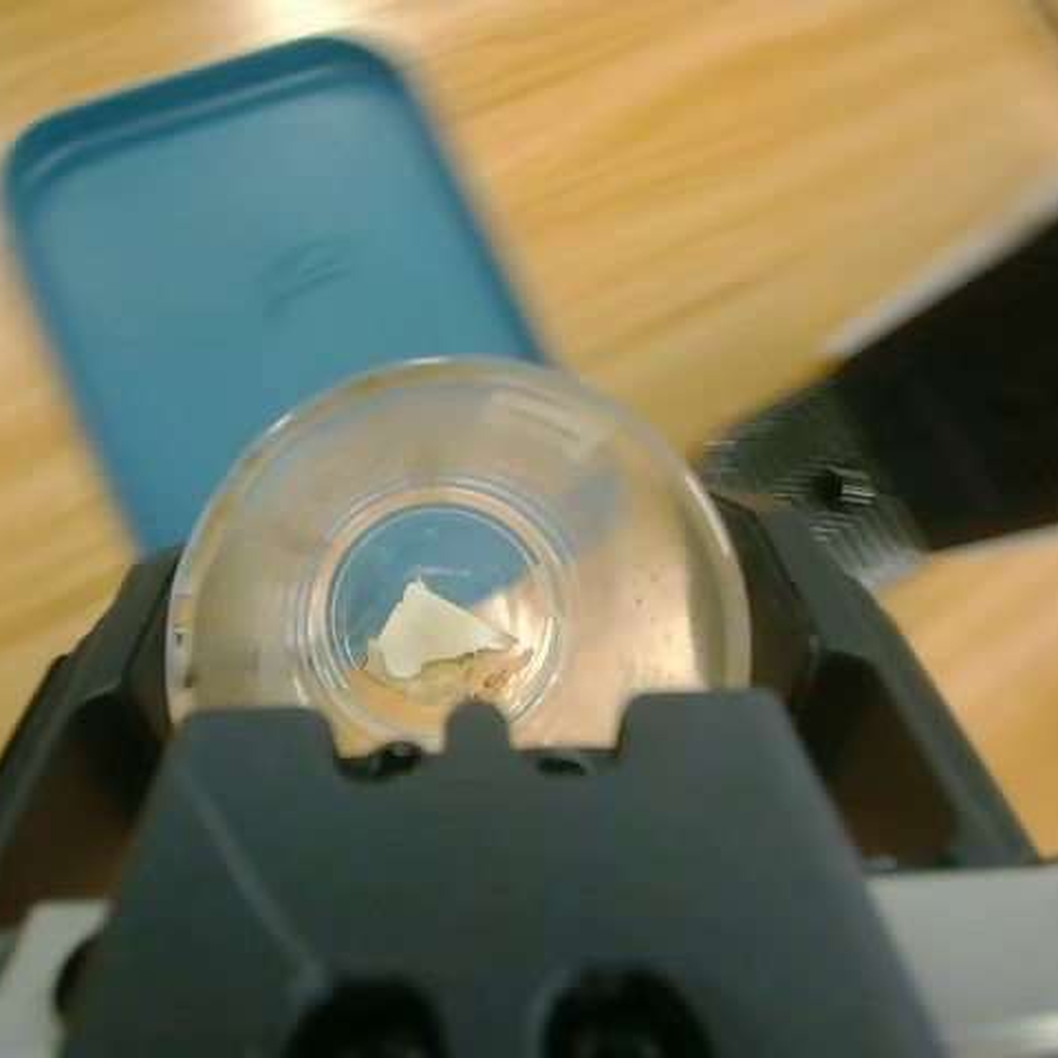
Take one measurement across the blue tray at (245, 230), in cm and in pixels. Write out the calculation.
Physical span ≈ 16.7 cm
Edges: (60, 355), (444, 166)
Span in pixels = √((444 − 60)² + (355 − 166)²) = 428 px
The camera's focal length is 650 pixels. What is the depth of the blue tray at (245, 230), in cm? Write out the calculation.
Depth = focal length × physical span ÷ span in pixels = 650 × 16.7 ÷ 428 = 25.4 cm
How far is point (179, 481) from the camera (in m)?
0.237
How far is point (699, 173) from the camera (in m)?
0.290
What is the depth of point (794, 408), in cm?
25.4
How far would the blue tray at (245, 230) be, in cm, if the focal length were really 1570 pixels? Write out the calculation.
Depth = focal length × physical span ÷ span in pixels = 1570 × 16.7 ÷ 428 = 61.3 cm
